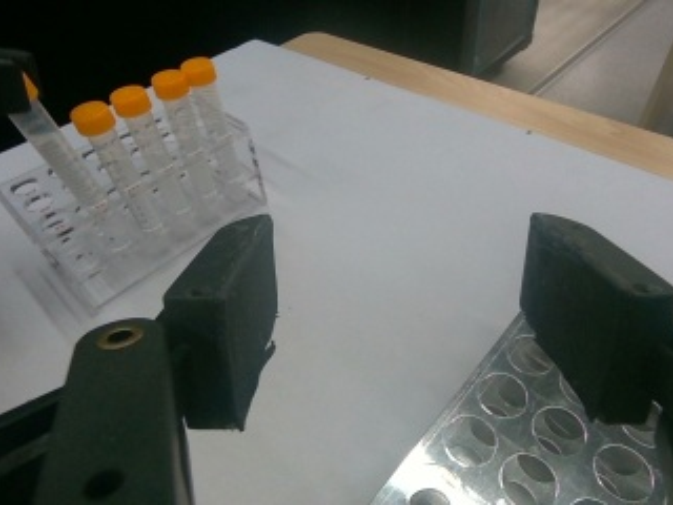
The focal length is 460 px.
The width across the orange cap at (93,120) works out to 0.02 metres.
